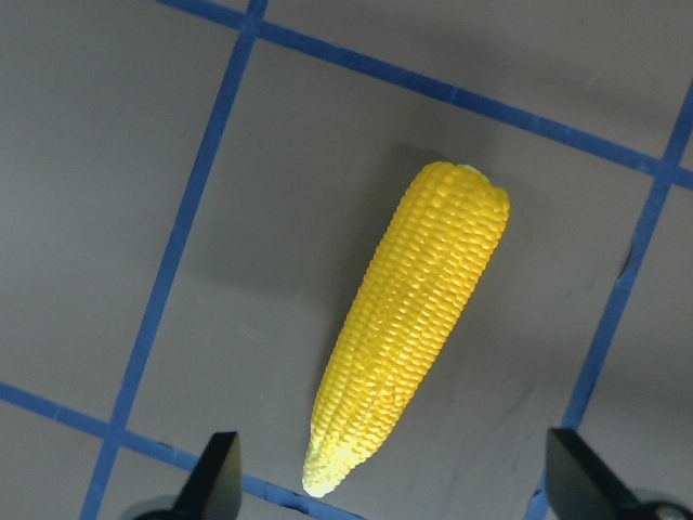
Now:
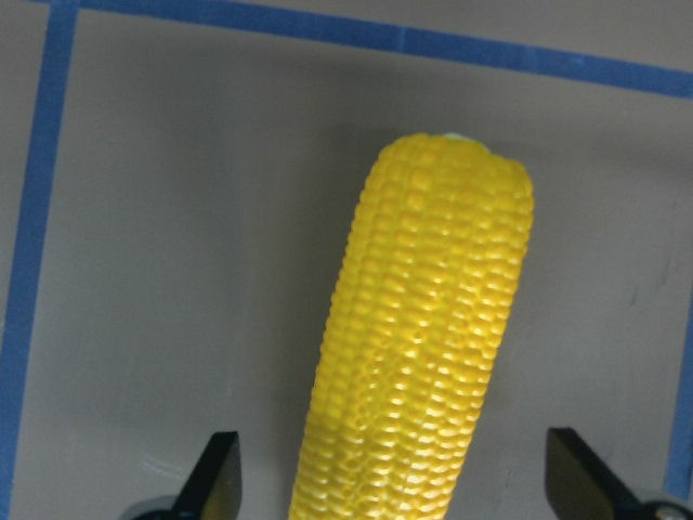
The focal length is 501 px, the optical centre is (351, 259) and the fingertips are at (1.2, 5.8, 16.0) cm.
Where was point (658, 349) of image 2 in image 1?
[578, 328]
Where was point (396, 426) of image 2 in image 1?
[399, 324]
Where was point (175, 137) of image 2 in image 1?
[298, 130]
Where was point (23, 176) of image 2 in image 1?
[202, 136]
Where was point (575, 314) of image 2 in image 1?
[527, 295]
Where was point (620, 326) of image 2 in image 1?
[556, 309]
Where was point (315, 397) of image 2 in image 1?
[356, 303]
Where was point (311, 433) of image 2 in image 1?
[349, 322]
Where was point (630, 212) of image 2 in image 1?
[578, 236]
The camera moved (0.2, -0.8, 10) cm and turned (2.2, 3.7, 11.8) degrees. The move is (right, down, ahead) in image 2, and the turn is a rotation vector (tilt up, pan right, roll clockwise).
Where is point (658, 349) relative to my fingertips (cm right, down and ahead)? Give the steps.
Same point in image 1: (578, 328)
Lens distortion: small
Corrected for the turn = (578, 328) rotated by (-2.2, -3.7, -11.8) degrees = (552, 302)
Disparity in x = 552 - 658 = -106 px
Pixels from centre = 552 - 351 = 201 px
Depth = (focal length * move right - pixels from centre * move ahead) / disparity = (501 * 0.2 - 201 * 10) / (-106) = (100.2 - 2010) / (-106) = -1909.8 / (-106) = 18.0 cm
Right of the camera = (x - centre x) * depth / focal length = (658 - 351) * 18.0 / 501 = 11.0 cm
Down from the camera = (y - centre y) * depth / focal length = (349 - 259) * 18.0 / 501 = 3.2 cm
From the fingertips = (right, down, depth) - fingertips = (11.0, 3.2, 18.0) - (1.2, 5.8, 16.0) = (9.8, -2.6, 2.0) cm
Between the fingers? no
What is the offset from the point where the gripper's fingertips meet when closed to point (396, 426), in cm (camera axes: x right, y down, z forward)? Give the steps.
Same point in image 1: (399, 324)
Lens distortion: small
Corrected for the turn = (399, 324) rotated by (-2.2, -3.7, -11.8) degrees = (381, 335)
Disparity in y = 335 - 426 = -91 px
Pixels from centre = 335 - 259 = 76 px
Depth = (focal length * move down - pixels from centre * move ahead) / disparity = (501 * (-0.8) - 76 * 10) / (-91) = (-400.8 - 760) / (-91) = -1160.8 / (-91) = 12.8 cm
Right of the camera = (x - centre x) * depth / focal length = (396 - 351) * 12.8 / 501 = 1.1 cm
Down from the camera = (y - centre y) * depth / focal length = (426 - 259) * 12.8 / 501 = 4.3 cm
From the fingertips = (right, down, depth) - fingertips = (1.1, 4.3, 12.8) - (1.2, 5.8, 16.0) = (-0.1, -1.5, -3.2) cm
Between the fingers? no
